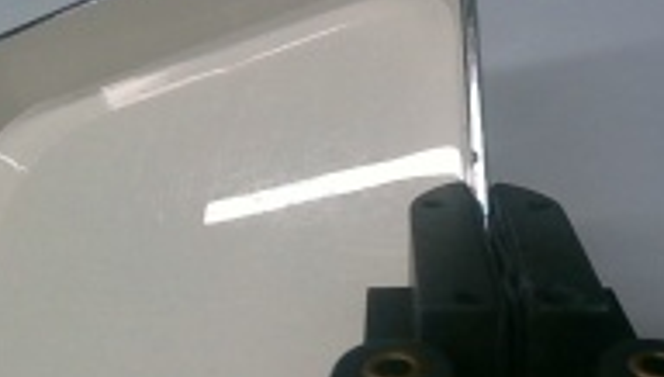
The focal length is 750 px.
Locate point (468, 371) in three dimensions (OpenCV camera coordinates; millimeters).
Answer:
(14, 19, 76)

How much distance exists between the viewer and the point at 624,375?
66 mm

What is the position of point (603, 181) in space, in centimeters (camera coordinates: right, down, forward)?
(6.6, -0.2, 17.6)

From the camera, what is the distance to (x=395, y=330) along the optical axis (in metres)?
0.08

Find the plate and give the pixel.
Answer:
(164, 306)

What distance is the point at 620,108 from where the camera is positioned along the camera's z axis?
188 mm

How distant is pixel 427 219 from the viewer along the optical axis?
9.5cm

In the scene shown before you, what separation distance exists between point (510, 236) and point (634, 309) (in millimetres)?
76

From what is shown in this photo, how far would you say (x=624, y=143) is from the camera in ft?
0.59

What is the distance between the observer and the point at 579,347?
0.244ft

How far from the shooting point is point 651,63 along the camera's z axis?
0.635ft

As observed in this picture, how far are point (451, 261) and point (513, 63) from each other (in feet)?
0.47

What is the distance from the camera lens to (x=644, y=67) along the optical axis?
0.19 meters
